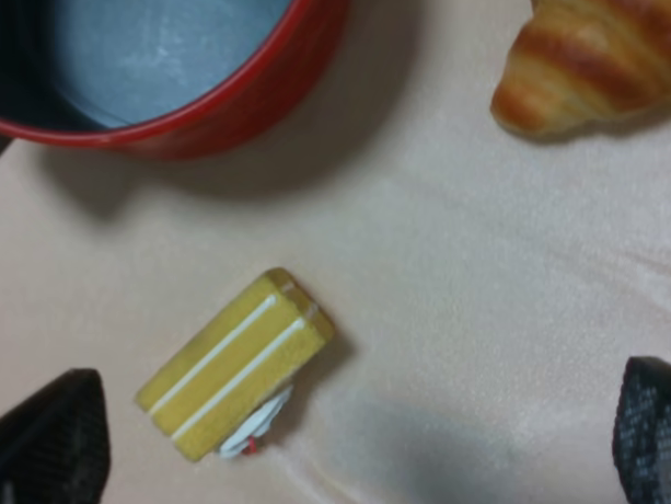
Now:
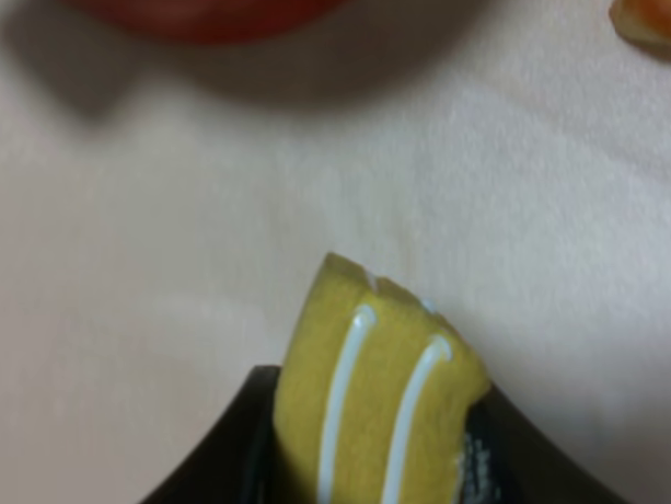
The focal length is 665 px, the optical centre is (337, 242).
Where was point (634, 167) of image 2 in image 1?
[521, 230]
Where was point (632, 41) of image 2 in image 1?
[510, 130]
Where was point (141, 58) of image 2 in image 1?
[137, 169]
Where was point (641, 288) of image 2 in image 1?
[536, 330]
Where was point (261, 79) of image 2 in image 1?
[224, 178]
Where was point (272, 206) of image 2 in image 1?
[236, 274]
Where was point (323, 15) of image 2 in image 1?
[266, 129]
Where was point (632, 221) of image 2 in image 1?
[523, 275]
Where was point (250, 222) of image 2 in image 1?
[221, 287]
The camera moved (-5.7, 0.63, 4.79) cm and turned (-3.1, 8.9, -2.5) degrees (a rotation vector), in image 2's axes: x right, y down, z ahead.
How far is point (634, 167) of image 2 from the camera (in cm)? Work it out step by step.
In image 1: (521, 230)
Lens distortion: small
With the camera's turn undone = (521, 230) rotated by (3.1, -8.9, 2.5) degrees = (415, 200)
Disparity in x = 415 − 634 = -219 px
Pixels from centre = 415 − 337 = 78 px
Depth = (focal length × move right − pixels from centre × move ahead) / disparity = (665 × (-5.7) − 78 × 4.79) / (-219) = (-3790.5 − 373.62) / (-219) = -4164.12 / (-219) = 19.0 cm
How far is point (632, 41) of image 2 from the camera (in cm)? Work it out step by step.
In image 1: (510, 130)
Lens distortion: small
With the camera's turn undone = (510, 130) rotated by (3.1, -8.9, 2.5) degrees = (410, 102)
Disparity in x = 410 − 632 = -222 px
Pixels from centre = 410 − 337 = 73 px
Depth = (focal length × move right − pixels from centre × move ahead) / disparity = (665 × (-5.7) − 73 × 4.79) / (-222) = (-3790.5 − 349.67) / (-222) = -4140.17 / (-222) = 18.6 cm
